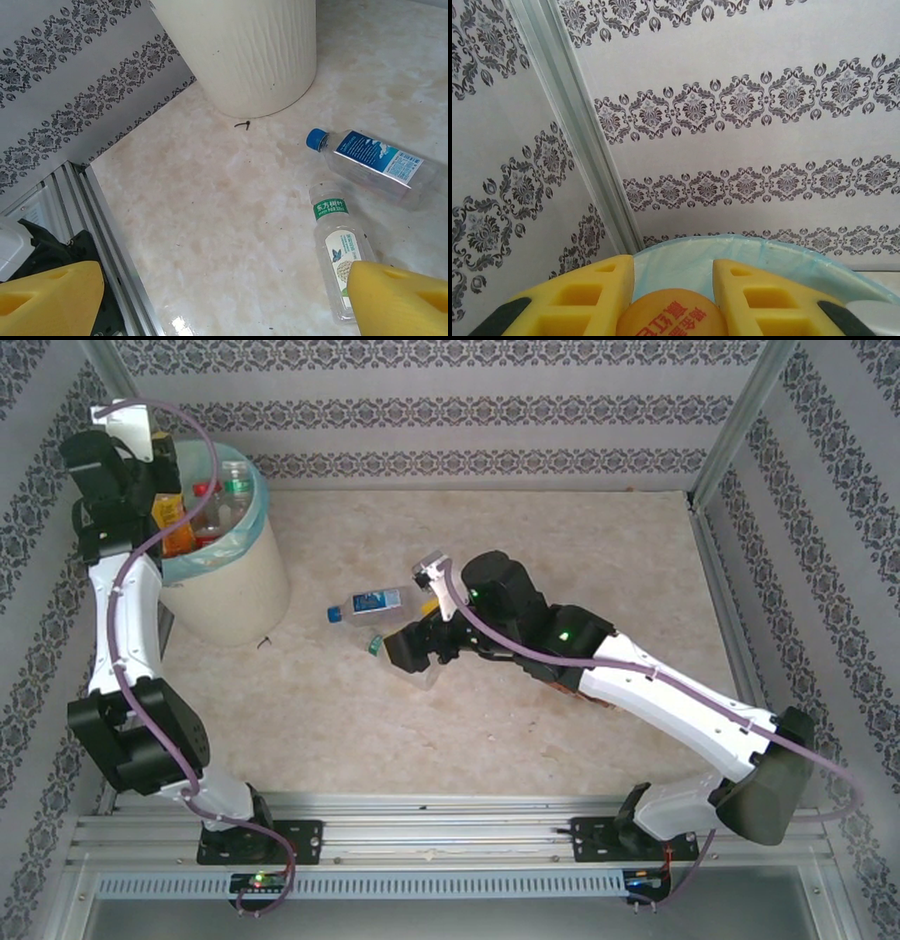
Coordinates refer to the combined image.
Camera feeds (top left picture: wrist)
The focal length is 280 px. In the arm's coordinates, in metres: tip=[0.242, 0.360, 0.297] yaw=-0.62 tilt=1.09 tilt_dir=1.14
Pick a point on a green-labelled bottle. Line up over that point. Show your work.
Green-labelled bottle: at (336, 259)
Going straight down, the gripper lands at: (308, 333)
Error right in the image ≈ 0.045 m
Error up in the image ≈ 0.063 m
Image right, in the arm's axes = (cos(yaw), sin(yaw)) = (cos(-0.62), sin(-0.62)) = (0.814, -0.581)
Image up, in the arm's axes = (-sin(yaw), cos(yaw)) = (0.581, 0.814)
Move = error right * image right + error up * image up = 0.045 * (0.814, -0.581) + 0.063 * (0.581, 0.814) = (0.073, 0.025) m
New position = tip + move = (0.242, 0.360) + (0.073, 0.025) = (0.315, 0.385) m
Distance to move = sqrt(0.073^2 + 0.025^2) = 0.077 m
Lined up to begin with (within 0.02 m)? 0.077 >= 0.02, so no
